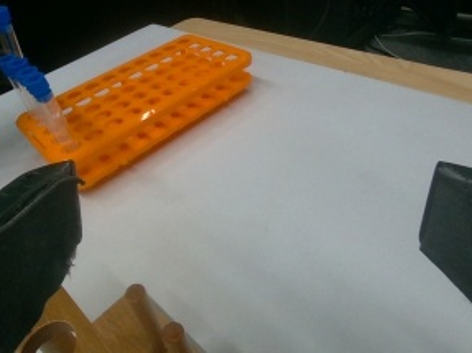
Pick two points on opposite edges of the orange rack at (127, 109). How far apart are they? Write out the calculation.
Actual size ≈ 24.1 cm
Opposite edges: (43, 157), (245, 51)
Size in pixels = √((245 - 43)² + (157 - 51)²) = 228 px
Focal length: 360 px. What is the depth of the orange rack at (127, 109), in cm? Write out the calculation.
Distance = focal length · actual size / size in pixels = 360 · 24.1 / 228 = 38.1 cm
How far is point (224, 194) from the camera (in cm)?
31.0
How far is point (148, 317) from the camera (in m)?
0.18
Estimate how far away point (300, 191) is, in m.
0.30
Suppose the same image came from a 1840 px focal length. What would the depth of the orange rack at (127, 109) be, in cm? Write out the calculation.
Distance = focal length · actual size / size in pixels = 1840 · 24.1 / 228 = 194.5 cm
